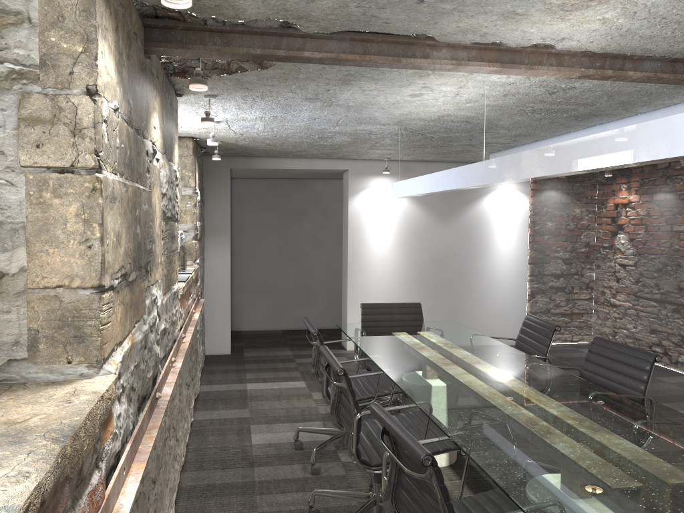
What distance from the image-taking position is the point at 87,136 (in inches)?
52.8

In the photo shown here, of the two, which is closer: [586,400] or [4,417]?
[4,417]

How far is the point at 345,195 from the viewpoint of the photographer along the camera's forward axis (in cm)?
680

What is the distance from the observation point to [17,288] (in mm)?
1358

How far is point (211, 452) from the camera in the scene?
3.71 meters

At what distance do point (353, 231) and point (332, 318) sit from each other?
1.82 meters

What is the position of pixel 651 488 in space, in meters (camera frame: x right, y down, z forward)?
(0.87, 0.65, 1.66)

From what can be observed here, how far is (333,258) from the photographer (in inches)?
315

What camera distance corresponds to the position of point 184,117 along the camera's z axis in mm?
4042

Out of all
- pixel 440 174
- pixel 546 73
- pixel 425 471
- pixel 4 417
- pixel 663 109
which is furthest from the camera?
pixel 663 109

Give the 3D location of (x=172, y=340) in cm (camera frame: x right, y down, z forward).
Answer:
(-84, 42, 293)

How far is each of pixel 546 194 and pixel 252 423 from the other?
166 inches

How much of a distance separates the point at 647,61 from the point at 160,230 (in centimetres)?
219

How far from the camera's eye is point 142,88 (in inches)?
80.0

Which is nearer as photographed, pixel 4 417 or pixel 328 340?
pixel 4 417

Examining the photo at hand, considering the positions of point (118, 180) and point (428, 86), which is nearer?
point (118, 180)

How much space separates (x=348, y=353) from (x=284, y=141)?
101 inches

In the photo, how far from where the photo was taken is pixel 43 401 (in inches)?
48.1

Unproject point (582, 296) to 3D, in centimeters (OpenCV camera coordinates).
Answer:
(241, 40, 593)

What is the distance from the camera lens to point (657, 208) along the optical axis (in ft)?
16.0

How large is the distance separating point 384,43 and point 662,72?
1.22 meters

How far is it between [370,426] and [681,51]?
215cm

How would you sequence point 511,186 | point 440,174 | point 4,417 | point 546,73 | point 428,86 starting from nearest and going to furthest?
point 4,417 → point 546,73 → point 428,86 → point 440,174 → point 511,186
